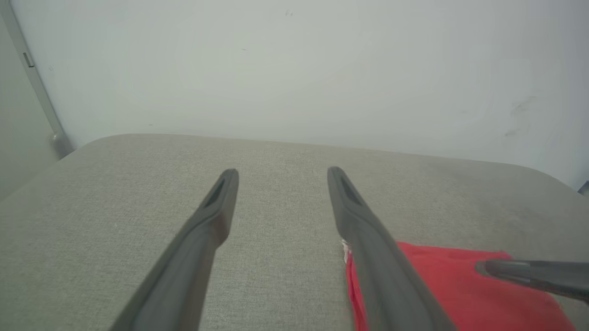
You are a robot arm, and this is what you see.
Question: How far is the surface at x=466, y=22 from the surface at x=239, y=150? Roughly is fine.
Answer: 64 centimeters

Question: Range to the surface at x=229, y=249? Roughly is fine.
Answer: 26 centimeters

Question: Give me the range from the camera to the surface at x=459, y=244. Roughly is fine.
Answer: 29 centimeters

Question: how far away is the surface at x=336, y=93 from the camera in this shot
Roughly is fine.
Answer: 63 centimeters

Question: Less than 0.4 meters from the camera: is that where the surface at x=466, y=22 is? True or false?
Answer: false

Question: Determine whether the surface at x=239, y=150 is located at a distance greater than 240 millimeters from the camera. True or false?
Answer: true

